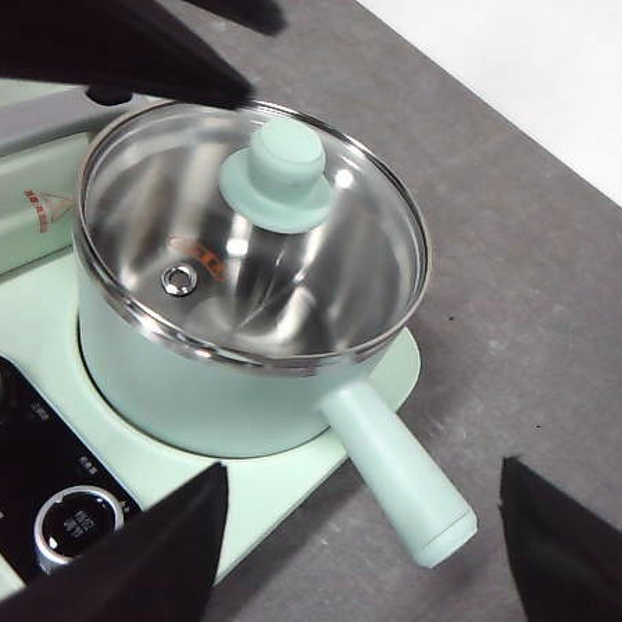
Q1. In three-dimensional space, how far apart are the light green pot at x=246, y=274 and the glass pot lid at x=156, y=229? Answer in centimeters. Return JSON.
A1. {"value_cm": 4.8}

